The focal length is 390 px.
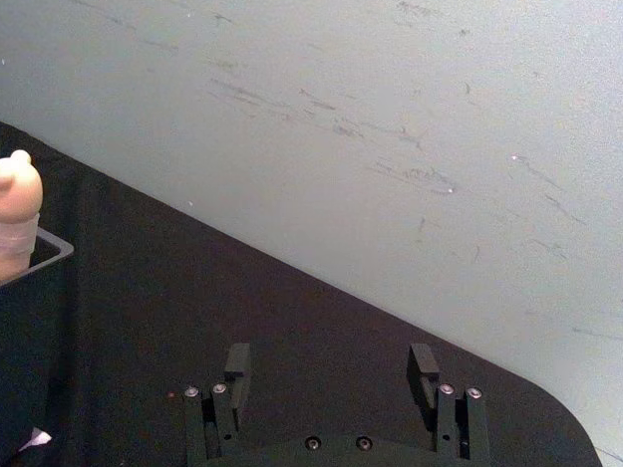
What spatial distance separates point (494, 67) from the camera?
1.091ft

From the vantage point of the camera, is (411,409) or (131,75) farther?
(131,75)

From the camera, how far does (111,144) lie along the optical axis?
0.474 meters

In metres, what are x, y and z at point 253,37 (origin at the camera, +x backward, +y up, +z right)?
(-0.383, 0.193, -0.057)

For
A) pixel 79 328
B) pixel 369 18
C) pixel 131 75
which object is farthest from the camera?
pixel 131 75

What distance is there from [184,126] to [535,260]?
39.3 centimetres

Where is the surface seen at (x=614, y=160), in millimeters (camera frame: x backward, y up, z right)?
(-331, 62, 258)

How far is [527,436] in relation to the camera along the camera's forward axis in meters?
0.344

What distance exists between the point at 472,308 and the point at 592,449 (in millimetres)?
159

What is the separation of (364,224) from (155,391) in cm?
25.3

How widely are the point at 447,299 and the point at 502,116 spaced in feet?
0.632

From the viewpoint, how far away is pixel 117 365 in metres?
0.270

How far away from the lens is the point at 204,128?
43.3cm

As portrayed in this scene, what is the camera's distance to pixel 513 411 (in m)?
0.363

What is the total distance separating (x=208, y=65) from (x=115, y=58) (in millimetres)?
116

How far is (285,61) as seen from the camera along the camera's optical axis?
1.256ft

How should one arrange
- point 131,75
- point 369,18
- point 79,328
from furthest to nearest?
point 131,75 > point 369,18 > point 79,328

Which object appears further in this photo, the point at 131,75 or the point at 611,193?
the point at 131,75

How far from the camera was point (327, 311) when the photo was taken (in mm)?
397

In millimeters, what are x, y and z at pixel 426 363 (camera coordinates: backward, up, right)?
(-151, -50, 44)

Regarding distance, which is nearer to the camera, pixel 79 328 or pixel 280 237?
pixel 79 328

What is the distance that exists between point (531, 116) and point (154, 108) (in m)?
0.385

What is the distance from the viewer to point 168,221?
1.432 feet
